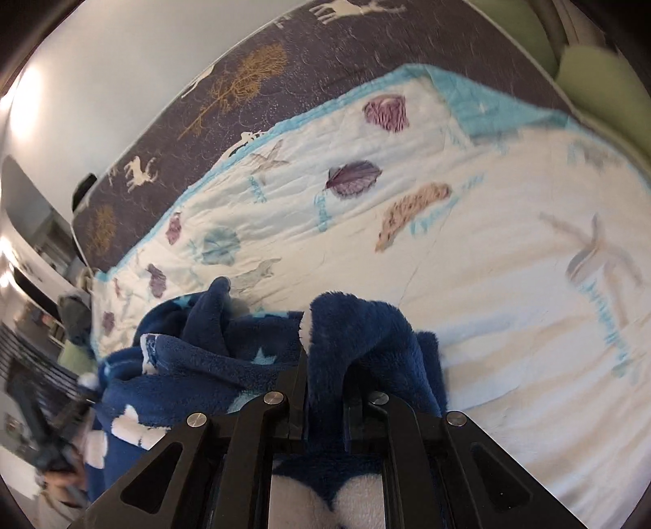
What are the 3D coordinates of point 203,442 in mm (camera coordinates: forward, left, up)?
(54, 35, -44)

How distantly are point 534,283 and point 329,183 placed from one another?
317mm

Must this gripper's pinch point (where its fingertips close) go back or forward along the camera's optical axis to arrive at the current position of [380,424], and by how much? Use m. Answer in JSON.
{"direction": "back", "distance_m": 0.059}

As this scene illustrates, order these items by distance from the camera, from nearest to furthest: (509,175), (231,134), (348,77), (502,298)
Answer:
(502,298)
(509,175)
(348,77)
(231,134)

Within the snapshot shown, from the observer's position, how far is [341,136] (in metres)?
0.38

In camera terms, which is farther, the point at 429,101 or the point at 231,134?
the point at 231,134

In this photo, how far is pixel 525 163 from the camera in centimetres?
19.7

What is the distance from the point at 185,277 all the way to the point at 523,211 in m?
0.54

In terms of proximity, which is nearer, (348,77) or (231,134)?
(348,77)

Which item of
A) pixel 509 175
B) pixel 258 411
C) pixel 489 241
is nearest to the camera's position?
pixel 258 411

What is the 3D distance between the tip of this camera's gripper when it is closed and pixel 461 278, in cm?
9.4

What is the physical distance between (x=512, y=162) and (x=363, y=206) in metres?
0.21

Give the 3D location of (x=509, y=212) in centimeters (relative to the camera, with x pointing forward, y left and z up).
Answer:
(16.1, -15.0, 6.1)

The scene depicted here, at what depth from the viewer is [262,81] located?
475 mm

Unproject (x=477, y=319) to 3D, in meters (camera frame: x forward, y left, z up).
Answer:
(0.122, -0.084, -0.018)

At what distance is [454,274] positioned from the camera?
5.87 inches

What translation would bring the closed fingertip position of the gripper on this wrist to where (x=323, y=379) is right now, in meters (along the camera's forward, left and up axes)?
(-0.049, 0.003, 0.005)

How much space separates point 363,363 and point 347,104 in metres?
0.47

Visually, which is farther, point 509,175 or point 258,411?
point 509,175

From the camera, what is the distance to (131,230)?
29.13 inches

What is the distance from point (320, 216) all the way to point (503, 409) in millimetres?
318

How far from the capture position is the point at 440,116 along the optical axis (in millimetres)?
314

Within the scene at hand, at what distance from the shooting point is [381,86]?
0.36 m

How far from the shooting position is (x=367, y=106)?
36.4 cm

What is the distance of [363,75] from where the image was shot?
37.6 centimetres

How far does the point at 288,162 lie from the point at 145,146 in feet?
2.58

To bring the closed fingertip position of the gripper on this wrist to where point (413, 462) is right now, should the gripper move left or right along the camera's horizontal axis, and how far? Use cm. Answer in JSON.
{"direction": "right", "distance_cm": 2.0}
